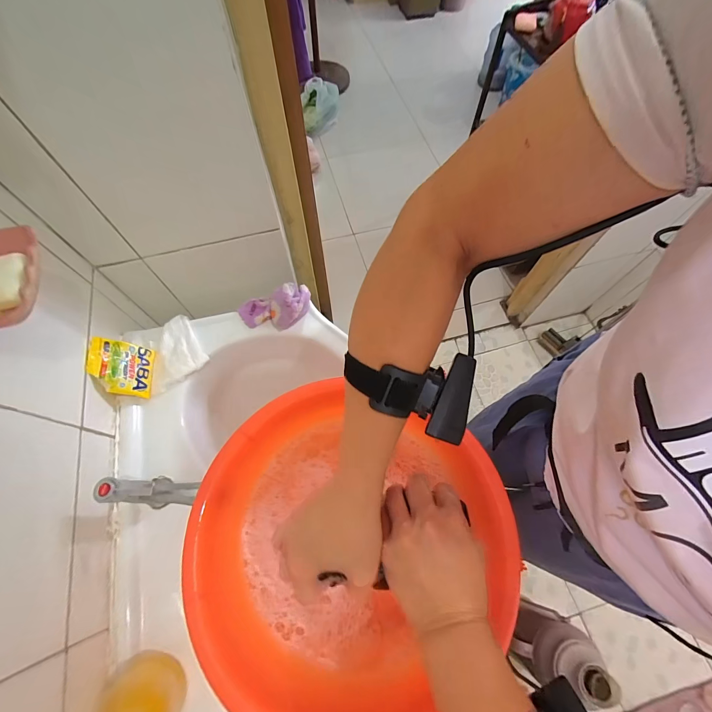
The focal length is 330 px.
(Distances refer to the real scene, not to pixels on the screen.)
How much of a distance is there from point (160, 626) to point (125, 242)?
571 mm

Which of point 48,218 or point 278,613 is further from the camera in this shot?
point 48,218

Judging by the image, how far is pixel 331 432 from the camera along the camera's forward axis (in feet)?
1.661

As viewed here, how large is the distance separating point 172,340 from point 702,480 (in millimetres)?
671

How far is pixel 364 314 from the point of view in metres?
0.238

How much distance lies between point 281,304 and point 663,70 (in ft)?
1.741

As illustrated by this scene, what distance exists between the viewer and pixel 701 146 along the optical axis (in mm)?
132

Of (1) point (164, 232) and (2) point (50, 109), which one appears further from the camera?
(1) point (164, 232)

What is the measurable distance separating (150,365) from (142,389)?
0.044 metres

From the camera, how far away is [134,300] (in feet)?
2.155

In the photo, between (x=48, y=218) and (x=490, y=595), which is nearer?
(x=490, y=595)

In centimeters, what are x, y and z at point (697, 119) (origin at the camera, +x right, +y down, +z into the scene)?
(13.3, -9.2, 12.7)

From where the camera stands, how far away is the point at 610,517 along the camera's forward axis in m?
0.256

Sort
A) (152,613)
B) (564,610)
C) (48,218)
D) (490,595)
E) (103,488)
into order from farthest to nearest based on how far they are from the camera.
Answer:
(564,610), (48,218), (152,613), (103,488), (490,595)

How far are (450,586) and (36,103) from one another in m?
0.635

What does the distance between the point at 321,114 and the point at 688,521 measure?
2.179m

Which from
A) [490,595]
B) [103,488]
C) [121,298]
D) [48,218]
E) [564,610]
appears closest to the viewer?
[490,595]

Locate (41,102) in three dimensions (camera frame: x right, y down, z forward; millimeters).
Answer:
(-350, -282, 364)

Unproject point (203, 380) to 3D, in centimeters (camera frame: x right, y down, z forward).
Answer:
(-28.4, 4.6, 60.8)

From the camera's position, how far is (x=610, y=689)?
62.5 centimetres

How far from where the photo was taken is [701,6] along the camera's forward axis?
0.366ft

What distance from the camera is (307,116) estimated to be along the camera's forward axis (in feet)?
5.647

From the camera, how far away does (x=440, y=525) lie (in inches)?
10.16
